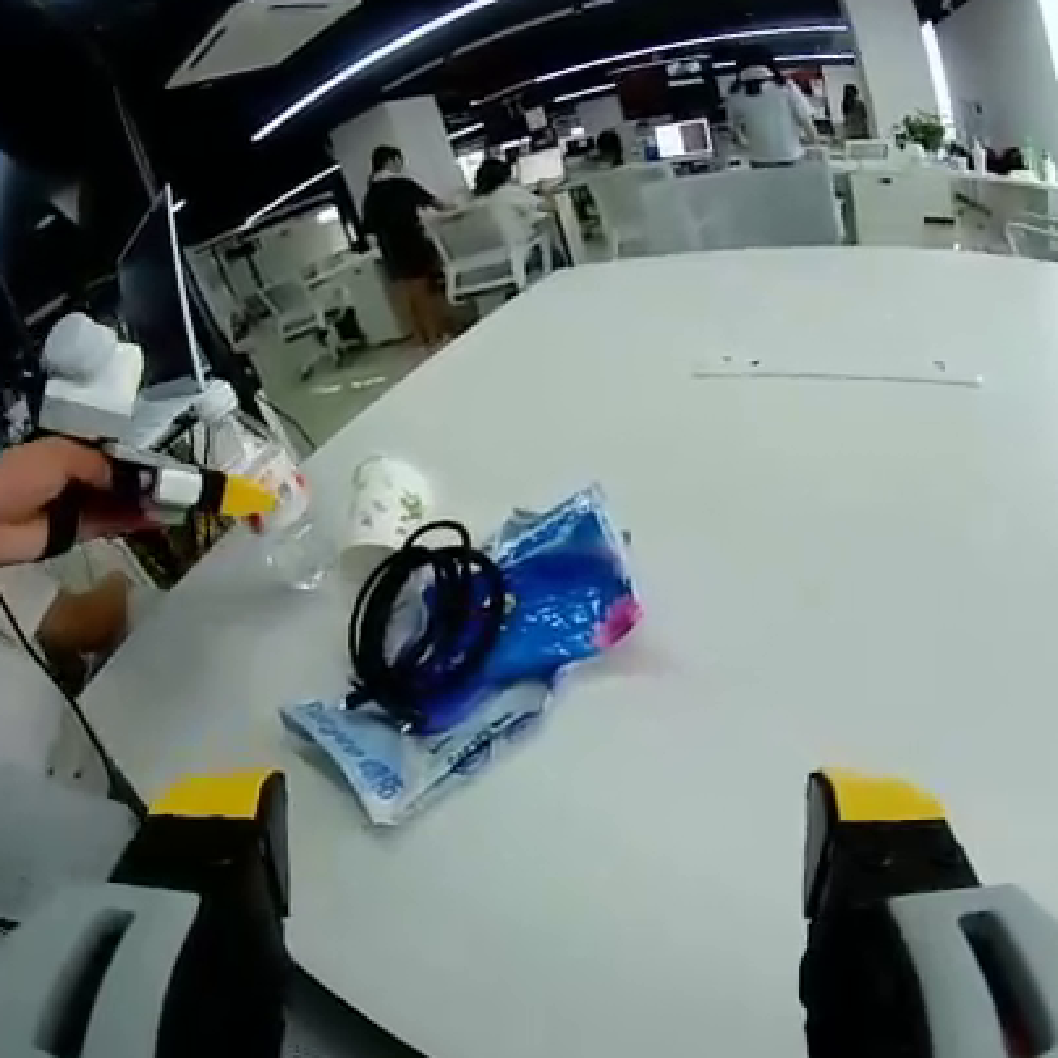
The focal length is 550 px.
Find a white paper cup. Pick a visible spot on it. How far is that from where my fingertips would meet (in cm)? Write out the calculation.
Where the fingertips would meet: pixel (577, 756), depth ≈ 12.8 cm
White paper cup: pixel (391, 501), depth ≈ 38.2 cm
Ahead = object depth - fingertip depth = 38.2 - 12.8 = 25.4 cm
Right of the fingertips ≈ -11.0 cm
Down from the fingertips ≈ -7.6 cm
Straight-line distance = sqrt(ahead^2 + right^2 + down^2) = sqrt(25.4^2 + (-11.0)^2 + (-7.6)^2) = 28.7 cm
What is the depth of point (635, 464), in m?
0.432
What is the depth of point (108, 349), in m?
0.257
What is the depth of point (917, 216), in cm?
214.7
